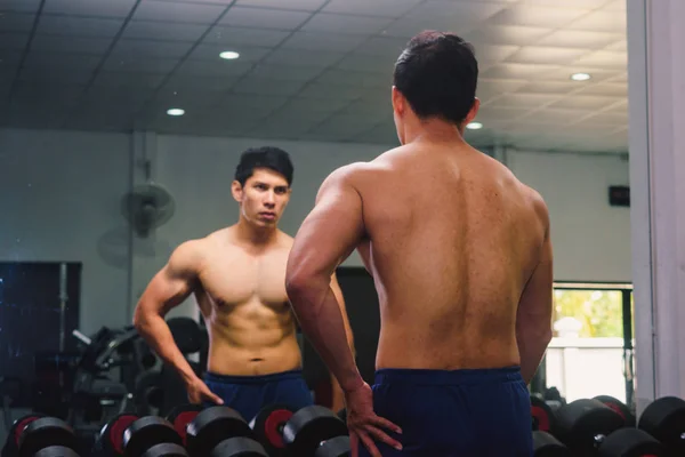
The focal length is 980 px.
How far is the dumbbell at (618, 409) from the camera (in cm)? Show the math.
Edges: (599, 395), (635, 425)
True size ≈ 18.5 cm
Apparent size = √((635 − 599)² + (425 − 395)²) = 47 px
Depth = focal length × true size / apparent size = 980 × 18.5 / 47 = 385.7 cm
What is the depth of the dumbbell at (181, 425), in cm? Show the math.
Edges: (202, 406), (183, 443)
True size ≈ 15.5 cm
Apparent size = √((202 − 183)² + (443 − 406)²) = 42 px
Depth = focal length × true size / apparent size = 980 × 15.5 / 42 = 361.7 cm
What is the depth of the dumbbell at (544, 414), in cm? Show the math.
Edges: (531, 395), (552, 432)
True size ≈ 16.4 cm
Apparent size = √((552 − 531)² + (432 − 395)²) = 43 px
Depth = focal length × true size / apparent size = 980 × 16.4 / 43 = 373.8 cm
